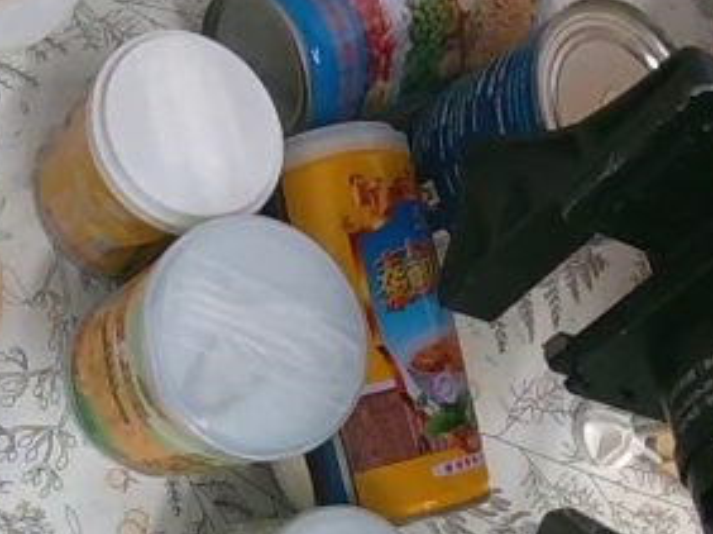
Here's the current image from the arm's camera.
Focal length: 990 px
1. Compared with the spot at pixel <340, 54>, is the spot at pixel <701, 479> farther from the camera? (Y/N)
N.
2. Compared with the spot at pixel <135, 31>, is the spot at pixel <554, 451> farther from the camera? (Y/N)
Y.
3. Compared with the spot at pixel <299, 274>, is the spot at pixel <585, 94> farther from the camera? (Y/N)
Y.
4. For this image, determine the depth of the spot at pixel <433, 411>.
34.9 cm.
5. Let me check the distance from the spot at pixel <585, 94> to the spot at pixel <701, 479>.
16.0 cm.
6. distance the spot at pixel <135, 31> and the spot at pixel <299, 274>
14.9 cm.
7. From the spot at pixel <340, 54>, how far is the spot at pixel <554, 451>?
21.2 cm.
